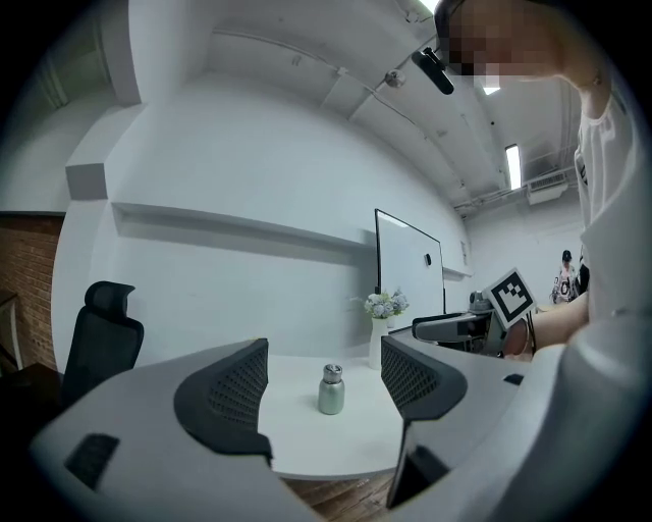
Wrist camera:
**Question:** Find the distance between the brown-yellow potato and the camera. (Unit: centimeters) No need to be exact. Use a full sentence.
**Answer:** I don't see the brown-yellow potato anywhere in the frame.

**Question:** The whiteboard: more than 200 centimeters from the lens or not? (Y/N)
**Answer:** N

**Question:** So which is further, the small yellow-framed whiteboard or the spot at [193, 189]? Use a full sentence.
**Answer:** I don't see the small yellow-framed whiteboard anywhere in the frame.

